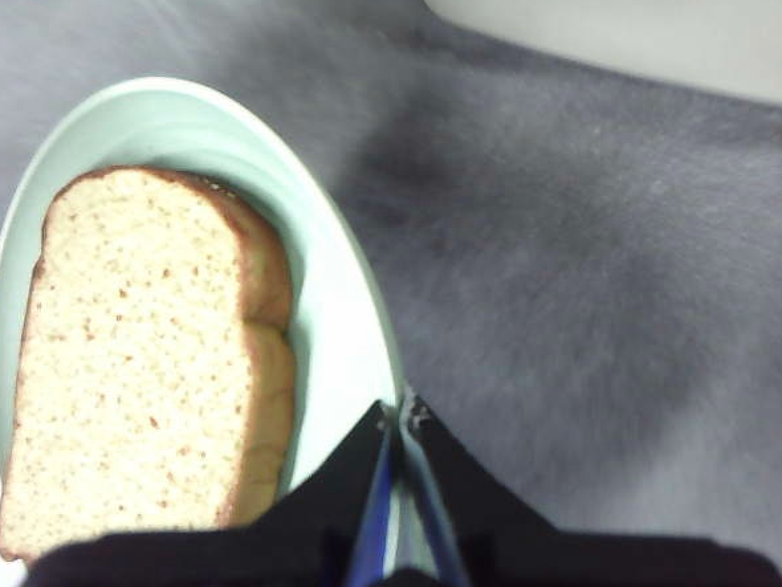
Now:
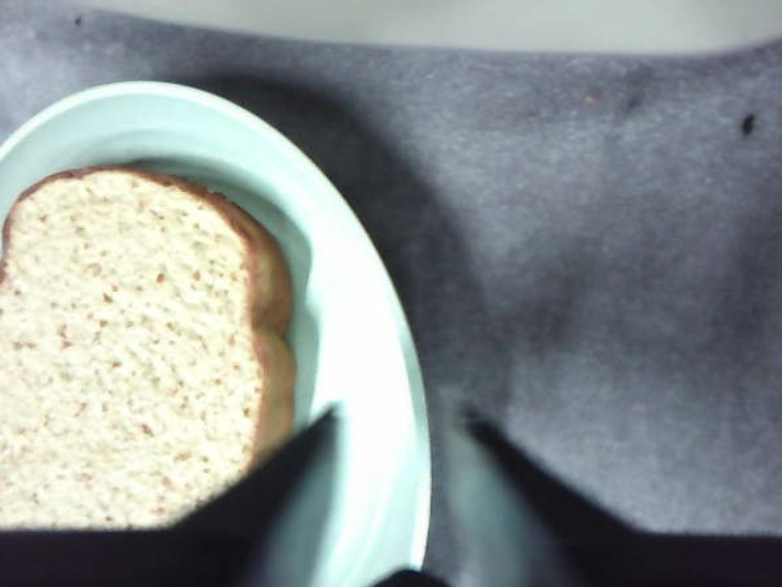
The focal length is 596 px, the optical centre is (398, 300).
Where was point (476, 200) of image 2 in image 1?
[692, 186]
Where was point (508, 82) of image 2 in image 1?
[726, 122]
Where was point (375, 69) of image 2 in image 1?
[637, 101]
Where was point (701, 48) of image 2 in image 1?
out of view
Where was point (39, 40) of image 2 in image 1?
[383, 43]
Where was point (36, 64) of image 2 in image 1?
[377, 57]
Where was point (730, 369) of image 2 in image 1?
out of view
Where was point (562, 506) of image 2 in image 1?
on the gripper
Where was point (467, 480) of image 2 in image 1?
on the gripper
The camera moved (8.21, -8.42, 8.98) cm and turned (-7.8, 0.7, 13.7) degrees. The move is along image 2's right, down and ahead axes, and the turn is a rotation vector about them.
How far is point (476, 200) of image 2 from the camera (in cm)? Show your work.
Same point in image 1: (692, 186)
Lens distortion: small
Without the rotation = (692, 186) rotated by (7.8, -0.7, -13.7) degrees = (649, 31)
Disparity in x = 649 - 476 = 173 px
Pixels from centre = 649 - 398 = 251 px
Depth = (focal length * move right - pixels from centre * move ahead) / disparity = (596 * 8.21 - 251 * 8.98) / 173 = (4893.16 - 2253.98) / 173 = 2639.18 / 173 = 15.3 cm
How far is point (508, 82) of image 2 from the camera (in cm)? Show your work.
Same point in image 1: (726, 122)
Lens distortion: small
Without the rotation = (726, 122) rotated by (7.8, -0.7, -13.7) degrees = (672, -46)
Disparity in x = 672 - 508 = 164 px
Pixels from centre = 672 - 398 = 274 px
Depth = (focal length * move right - pixels from centre * move ahead) / disparity = (596 * 8.21 - 274 * 8.98) / 164 = (4893.16 - 2460.52) / 164 = 2432.64 / 164 = 14.8 cm
